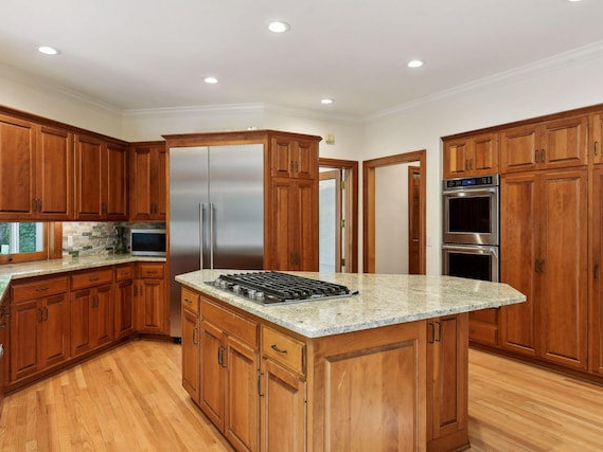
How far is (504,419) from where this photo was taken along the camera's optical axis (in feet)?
8.96

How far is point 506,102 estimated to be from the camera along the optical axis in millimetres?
3921

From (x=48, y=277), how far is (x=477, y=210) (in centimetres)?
400

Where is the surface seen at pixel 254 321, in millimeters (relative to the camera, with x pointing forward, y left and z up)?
(2049, 229, -471)

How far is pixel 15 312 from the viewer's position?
3.25 m

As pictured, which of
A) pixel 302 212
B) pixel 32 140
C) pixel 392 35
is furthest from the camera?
pixel 302 212

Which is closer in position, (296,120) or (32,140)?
(32,140)

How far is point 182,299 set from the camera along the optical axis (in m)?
3.01

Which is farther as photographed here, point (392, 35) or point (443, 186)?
point (443, 186)

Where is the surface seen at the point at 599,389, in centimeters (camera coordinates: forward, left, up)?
(323, -237, -130)

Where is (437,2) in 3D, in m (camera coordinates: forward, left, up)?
(2.62, -0.87, 1.42)

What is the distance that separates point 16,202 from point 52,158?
551 millimetres

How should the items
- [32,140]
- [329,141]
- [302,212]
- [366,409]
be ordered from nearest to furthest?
[366,409] < [32,140] < [302,212] < [329,141]

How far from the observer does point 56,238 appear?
442 centimetres

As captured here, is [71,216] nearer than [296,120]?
Yes

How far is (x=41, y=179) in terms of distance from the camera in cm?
380

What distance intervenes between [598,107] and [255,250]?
3.25 metres

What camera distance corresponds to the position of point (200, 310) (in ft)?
8.89

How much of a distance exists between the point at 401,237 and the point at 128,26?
14.5 feet

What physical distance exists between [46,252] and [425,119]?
14.2ft

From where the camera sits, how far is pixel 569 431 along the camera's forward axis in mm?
2578

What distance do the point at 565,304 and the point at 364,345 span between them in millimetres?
2623

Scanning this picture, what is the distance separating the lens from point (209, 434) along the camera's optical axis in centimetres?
260
